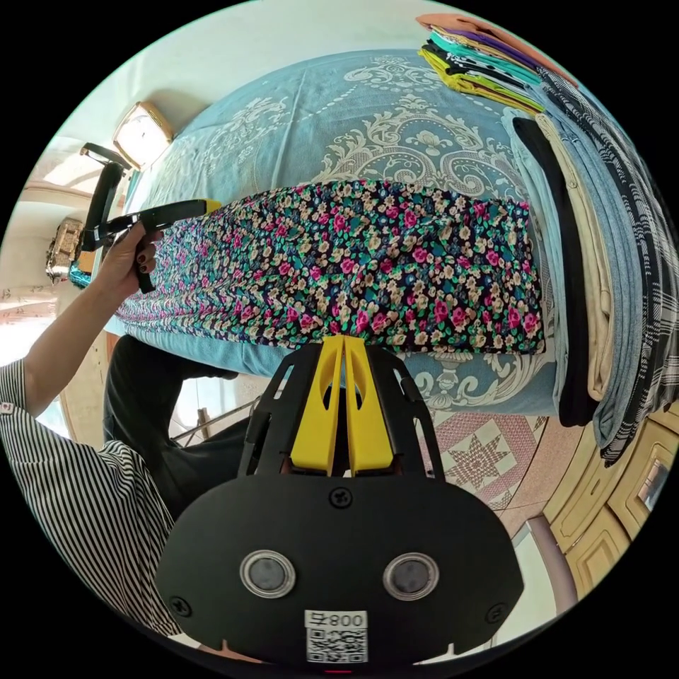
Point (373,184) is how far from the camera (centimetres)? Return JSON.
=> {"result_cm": 16.2}
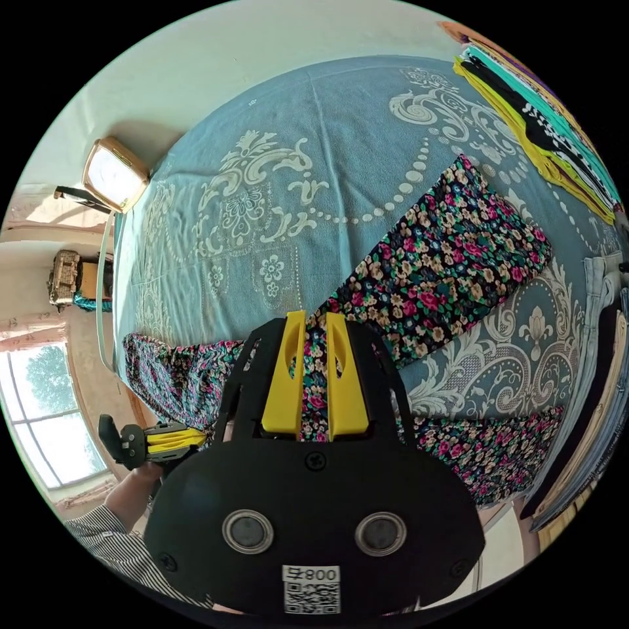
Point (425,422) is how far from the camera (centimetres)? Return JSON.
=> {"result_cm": 11.9}
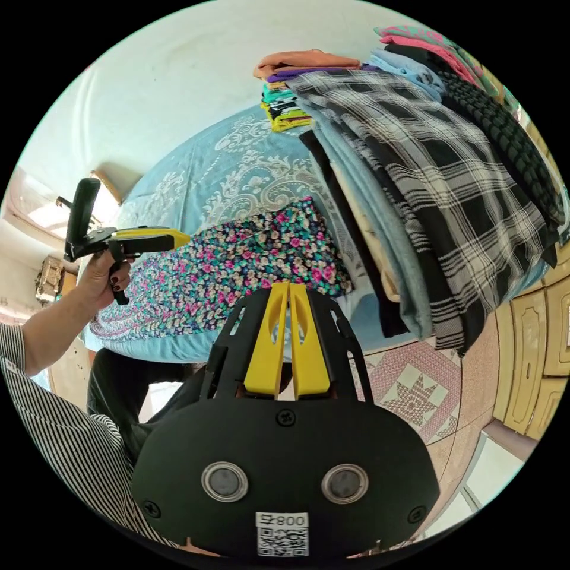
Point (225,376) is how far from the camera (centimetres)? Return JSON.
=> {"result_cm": 6.0}
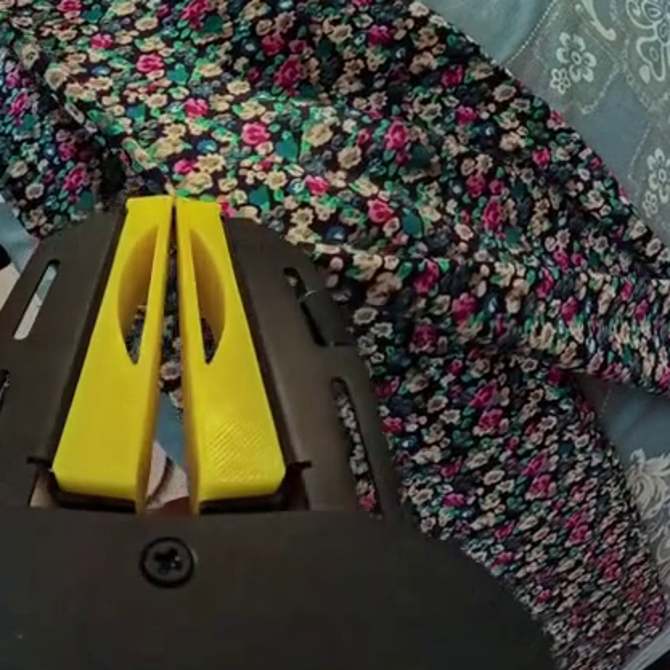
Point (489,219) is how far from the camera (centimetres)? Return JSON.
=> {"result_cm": 19.4}
